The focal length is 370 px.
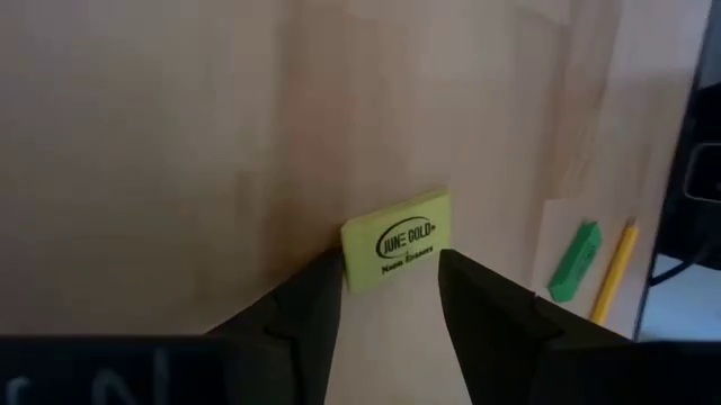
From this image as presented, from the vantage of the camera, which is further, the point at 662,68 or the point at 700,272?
the point at 700,272

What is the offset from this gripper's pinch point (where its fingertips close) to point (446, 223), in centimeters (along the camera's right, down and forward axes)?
(1.8, -1.3, 1.4)

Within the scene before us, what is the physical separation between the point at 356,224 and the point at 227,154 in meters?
0.039

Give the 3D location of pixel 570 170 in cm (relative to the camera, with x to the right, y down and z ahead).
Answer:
(10.4, -1.8, 18.1)

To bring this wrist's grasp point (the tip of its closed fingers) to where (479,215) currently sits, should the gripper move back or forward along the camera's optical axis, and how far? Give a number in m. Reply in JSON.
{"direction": "forward", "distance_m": 0.032}

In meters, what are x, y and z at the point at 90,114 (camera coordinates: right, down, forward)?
(-0.049, -0.016, 0.065)

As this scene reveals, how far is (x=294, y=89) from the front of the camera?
8.6 centimetres

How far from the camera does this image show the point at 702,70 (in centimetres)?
27.5

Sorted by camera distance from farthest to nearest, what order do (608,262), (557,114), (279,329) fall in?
1. (608,262)
2. (557,114)
3. (279,329)

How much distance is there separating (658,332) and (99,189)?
0.420 m

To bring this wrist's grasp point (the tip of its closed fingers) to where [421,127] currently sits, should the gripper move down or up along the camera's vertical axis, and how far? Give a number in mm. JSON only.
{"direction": "up", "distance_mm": 43}

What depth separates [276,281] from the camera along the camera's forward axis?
3.72 inches

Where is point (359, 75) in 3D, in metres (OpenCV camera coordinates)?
(-0.001, -0.034, 0.096)

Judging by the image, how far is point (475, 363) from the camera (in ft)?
0.268

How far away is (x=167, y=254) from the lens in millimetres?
77

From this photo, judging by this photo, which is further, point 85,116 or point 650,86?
point 650,86

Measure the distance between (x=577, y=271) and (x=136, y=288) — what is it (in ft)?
0.680

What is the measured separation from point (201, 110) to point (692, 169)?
34.7 centimetres

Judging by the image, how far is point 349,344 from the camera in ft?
0.377

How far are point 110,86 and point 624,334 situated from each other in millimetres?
386

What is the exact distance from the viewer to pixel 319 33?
8.7 cm

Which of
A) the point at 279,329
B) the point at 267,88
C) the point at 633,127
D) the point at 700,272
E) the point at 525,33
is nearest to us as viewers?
the point at 279,329

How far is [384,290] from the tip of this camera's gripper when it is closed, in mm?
13

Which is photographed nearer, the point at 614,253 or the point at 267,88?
the point at 267,88

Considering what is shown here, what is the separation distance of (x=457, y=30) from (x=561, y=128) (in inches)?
3.27

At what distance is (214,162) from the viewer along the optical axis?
7.9 cm

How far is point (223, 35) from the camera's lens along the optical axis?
7.5 centimetres
